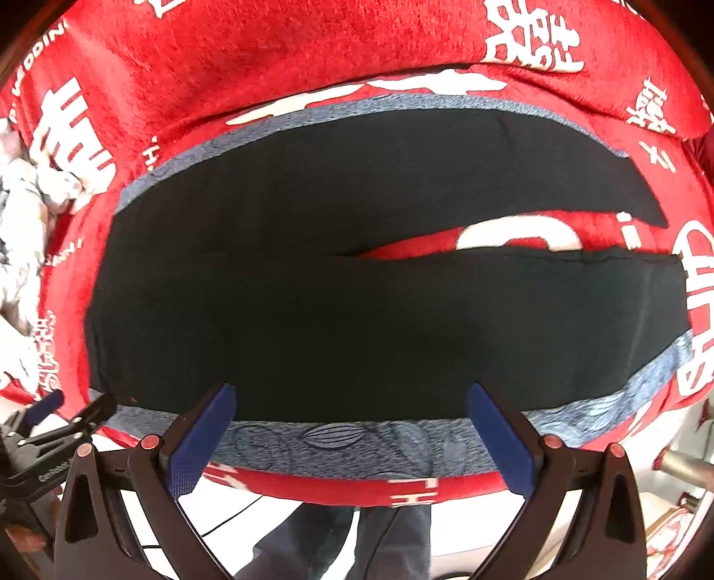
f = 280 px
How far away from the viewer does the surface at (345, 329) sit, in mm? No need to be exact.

Close to 187 millimeters.

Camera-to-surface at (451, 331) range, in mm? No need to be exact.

The depth is 177 millimeters.

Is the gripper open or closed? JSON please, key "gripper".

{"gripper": "open"}

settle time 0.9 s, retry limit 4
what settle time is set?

The settle time is set to 0.9 s.

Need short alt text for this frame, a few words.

Folded black garment on red patterned cloth

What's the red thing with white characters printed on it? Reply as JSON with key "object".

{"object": "cloth or blanket"}

